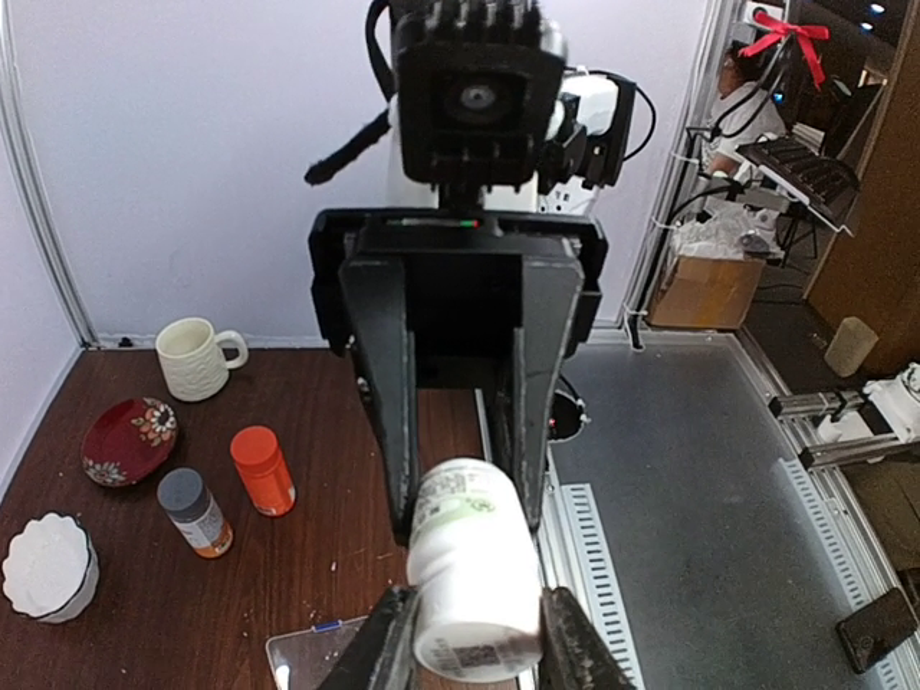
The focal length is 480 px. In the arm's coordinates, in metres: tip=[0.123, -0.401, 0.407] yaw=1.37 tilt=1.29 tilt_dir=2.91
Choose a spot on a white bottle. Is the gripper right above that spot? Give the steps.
White bottle: pixel (475, 564)
Going straight down, the gripper lands at: (478, 609)
Offset right in the image: about -0.002 m
Offset up in the image: about 0.005 m
Image right, in the arm's axes = (cos(yaw), sin(yaw)) = (cos(1.37), sin(1.37)) = (0.199, 0.980)
Image up, in the arm's axes = (-sin(yaw), cos(yaw)) = (-0.980, 0.199)
Move = offset right * image right + offset up * image up = -0.002 * (0.199, 0.980) + 0.005 * (-0.980, 0.199) = (-0.005, -0.001) m
Goal = tip + move = (0.123, -0.401) + (-0.005, -0.001) = (0.118, -0.402) m
Length of the move = sqrt((-0.005)^2 + (-0.001)^2) = 0.005 m
Lined up (within 0.02 m)? 0.005 < 0.02, so yes
